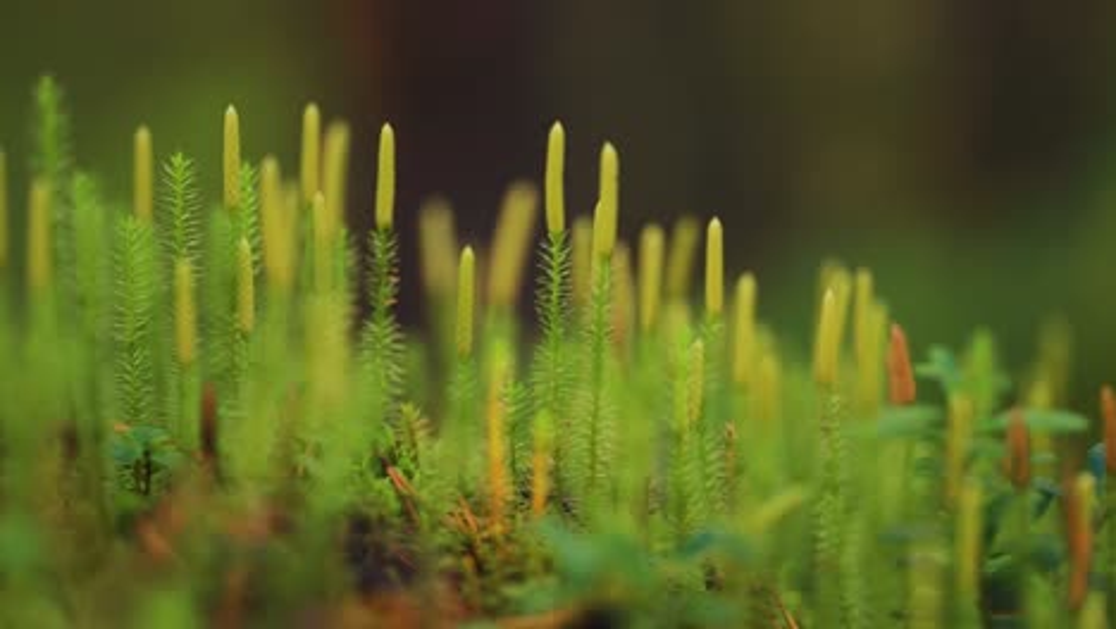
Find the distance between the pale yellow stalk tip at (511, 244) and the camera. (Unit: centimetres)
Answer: 56.9cm
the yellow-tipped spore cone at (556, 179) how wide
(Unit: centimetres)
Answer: 0.4cm
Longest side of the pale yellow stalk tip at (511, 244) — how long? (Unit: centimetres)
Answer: 2.7cm
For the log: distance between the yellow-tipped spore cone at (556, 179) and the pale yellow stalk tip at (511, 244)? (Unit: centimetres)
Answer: 1.7cm
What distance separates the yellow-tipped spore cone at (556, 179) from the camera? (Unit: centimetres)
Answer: 57.2cm
